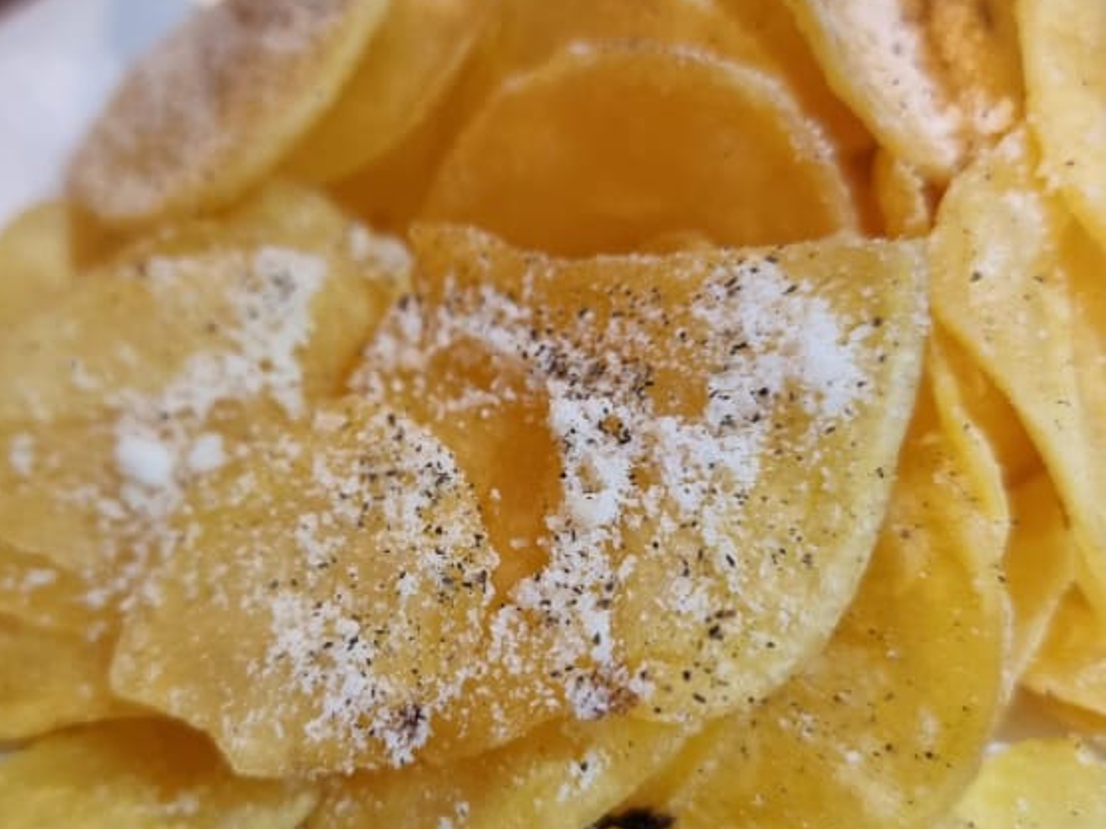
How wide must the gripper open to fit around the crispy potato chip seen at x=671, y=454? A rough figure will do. Approx. 5 cm
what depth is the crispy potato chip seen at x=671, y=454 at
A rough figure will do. Approx. 21 cm
